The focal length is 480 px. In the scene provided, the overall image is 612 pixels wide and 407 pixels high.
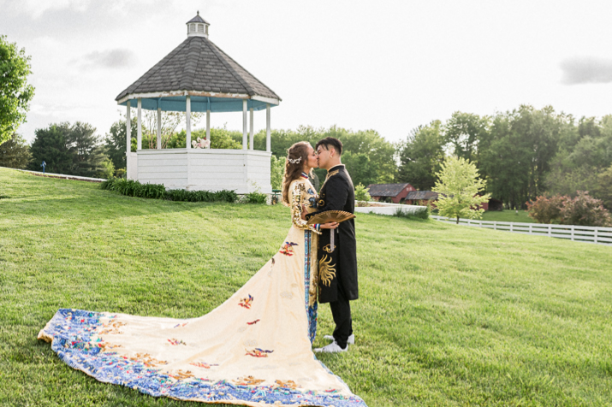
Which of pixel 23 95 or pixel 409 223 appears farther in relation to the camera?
pixel 23 95

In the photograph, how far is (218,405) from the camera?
371cm

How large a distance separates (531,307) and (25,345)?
648cm

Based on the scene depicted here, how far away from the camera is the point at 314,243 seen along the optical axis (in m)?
4.98

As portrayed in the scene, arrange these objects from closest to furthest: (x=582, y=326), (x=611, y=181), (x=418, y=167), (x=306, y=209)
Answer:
1. (x=306, y=209)
2. (x=582, y=326)
3. (x=611, y=181)
4. (x=418, y=167)

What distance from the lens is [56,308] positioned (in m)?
5.80

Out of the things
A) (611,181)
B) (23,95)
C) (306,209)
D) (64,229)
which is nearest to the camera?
(306,209)

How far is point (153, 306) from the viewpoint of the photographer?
6250 millimetres

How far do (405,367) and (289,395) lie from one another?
136cm

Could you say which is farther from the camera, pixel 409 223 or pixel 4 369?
pixel 409 223

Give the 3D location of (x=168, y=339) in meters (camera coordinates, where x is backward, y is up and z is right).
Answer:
(-4.92, -1.35, -1.36)

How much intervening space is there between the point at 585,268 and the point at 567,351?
6.51 metres

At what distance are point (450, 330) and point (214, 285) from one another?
3.49 metres

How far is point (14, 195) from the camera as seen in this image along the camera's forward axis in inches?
553

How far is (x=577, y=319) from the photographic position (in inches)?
259

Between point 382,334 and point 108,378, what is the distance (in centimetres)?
294

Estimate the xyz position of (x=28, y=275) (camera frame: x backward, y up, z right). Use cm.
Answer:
(-708, -102, -390)

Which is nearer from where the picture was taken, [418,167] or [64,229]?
[64,229]

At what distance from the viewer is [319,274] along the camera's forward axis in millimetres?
4950

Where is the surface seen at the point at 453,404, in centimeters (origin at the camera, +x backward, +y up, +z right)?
(-388, -162, 119)

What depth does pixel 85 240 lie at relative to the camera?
30.8ft

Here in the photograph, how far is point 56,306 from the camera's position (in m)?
5.87

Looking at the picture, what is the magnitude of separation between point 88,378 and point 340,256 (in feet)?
8.13
